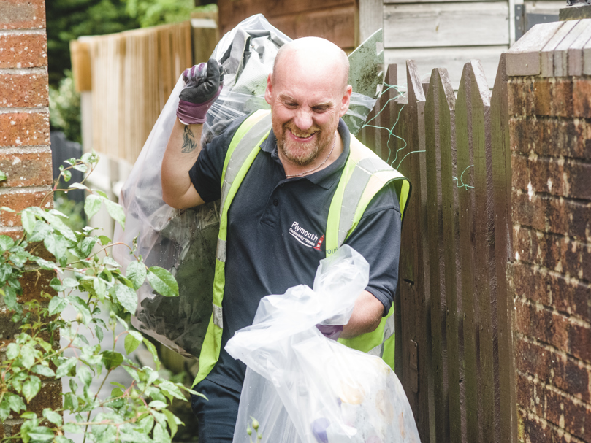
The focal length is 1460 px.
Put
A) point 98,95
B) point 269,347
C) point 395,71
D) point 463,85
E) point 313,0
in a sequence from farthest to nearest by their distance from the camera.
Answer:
point 98,95, point 313,0, point 395,71, point 463,85, point 269,347

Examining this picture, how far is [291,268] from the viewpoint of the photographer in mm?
5380

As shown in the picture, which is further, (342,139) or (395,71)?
(395,71)

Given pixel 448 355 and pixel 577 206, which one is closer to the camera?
pixel 577 206

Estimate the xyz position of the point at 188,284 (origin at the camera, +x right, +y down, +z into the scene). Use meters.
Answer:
(-0.47, 0.28, 6.36)

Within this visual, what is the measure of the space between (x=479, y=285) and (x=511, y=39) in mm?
4733

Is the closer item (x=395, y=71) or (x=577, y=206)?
(x=577, y=206)

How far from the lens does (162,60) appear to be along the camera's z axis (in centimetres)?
1412

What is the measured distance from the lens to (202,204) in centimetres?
622

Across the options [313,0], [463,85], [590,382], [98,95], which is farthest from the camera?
[98,95]

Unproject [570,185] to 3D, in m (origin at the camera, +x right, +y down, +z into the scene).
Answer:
(0.71, -0.09, 3.77)

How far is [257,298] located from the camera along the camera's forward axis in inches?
213

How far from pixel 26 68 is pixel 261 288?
1257 millimetres

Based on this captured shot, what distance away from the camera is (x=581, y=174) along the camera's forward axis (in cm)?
367

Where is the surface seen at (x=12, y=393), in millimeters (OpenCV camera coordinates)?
(-767, 465, 3979)

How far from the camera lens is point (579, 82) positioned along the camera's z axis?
3.67 metres

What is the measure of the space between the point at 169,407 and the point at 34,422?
7.14 m

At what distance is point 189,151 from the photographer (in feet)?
19.4

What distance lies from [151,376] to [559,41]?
140 cm

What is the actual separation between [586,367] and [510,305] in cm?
83

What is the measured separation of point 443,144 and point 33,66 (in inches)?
71.3

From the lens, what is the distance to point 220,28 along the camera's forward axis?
13053 mm

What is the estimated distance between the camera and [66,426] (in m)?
3.58
